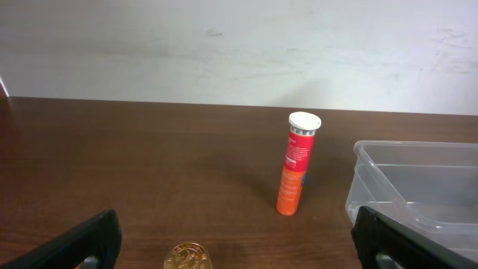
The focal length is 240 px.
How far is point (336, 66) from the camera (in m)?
0.58
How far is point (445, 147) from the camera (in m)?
0.30
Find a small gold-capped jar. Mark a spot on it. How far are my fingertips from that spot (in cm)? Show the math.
Where the fingertips would meet: at (237, 220), depth ≈ 9.5 cm
Small gold-capped jar: at (188, 257), depth ≈ 20.6 cm
Forward = object depth - fingertip depth = 20.6 - 9.5 = 11.1 cm
Right of the fingertips ≈ -4.3 cm
Down from the fingertips ≈ 7.1 cm
Straight-line distance = sqrt(forward^2 + right^2 + down^2) = sqrt(11.1^2 + (-4.3)^2 + 7.1^2) = 13.9 cm
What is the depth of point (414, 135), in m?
0.53
